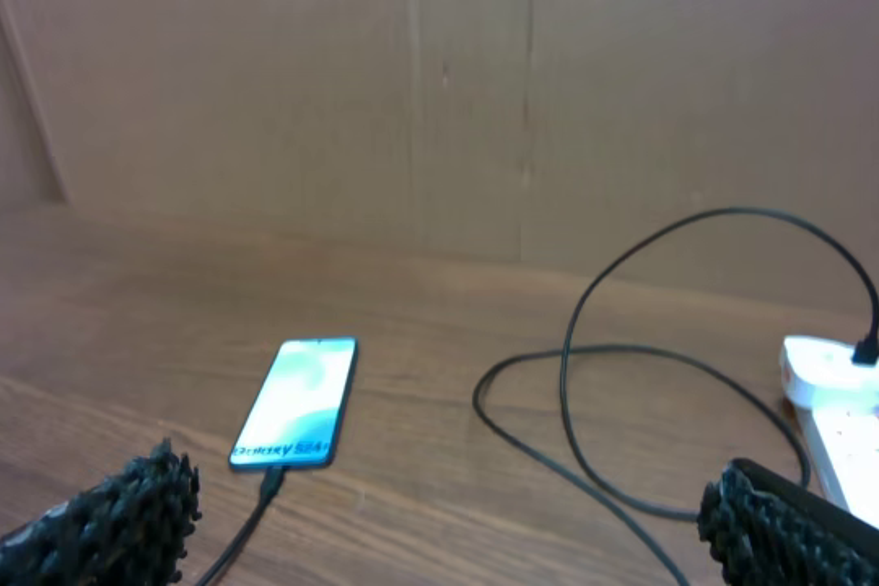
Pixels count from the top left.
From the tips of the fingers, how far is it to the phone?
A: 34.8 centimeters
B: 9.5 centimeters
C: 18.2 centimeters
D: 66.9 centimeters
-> A
